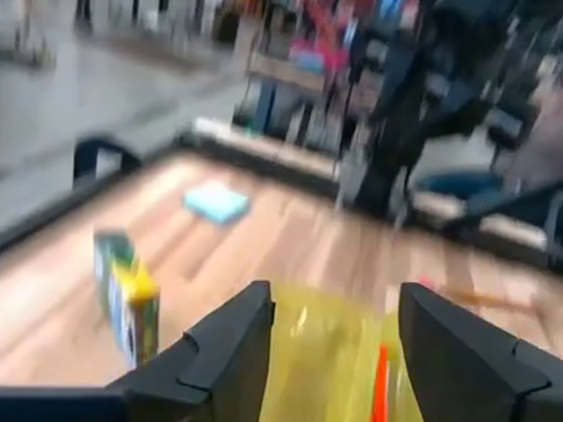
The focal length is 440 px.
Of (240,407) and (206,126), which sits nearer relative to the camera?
(240,407)

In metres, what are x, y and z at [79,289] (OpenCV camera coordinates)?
(-0.202, 0.079, 0.445)

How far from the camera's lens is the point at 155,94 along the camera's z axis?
11.066ft

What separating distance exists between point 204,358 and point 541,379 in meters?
0.05

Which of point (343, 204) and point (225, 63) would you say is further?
point (225, 63)

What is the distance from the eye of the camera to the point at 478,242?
28.92 inches

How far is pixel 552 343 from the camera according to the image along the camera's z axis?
540mm

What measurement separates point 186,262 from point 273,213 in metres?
0.19

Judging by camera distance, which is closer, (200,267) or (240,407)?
(240,407)

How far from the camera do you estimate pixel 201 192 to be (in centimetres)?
67.2

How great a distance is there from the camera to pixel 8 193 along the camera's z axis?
74.88 inches

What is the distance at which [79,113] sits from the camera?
109.32 inches

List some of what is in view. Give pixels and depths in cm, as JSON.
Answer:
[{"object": "case", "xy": [327, 373], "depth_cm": 42.2}]

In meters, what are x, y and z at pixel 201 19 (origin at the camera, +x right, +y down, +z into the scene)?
(-0.821, -1.975, 4.649)

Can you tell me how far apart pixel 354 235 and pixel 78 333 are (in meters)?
0.41

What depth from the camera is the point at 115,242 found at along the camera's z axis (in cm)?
40.1

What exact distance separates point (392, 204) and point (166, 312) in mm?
446

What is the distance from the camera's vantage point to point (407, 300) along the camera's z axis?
0.10 metres
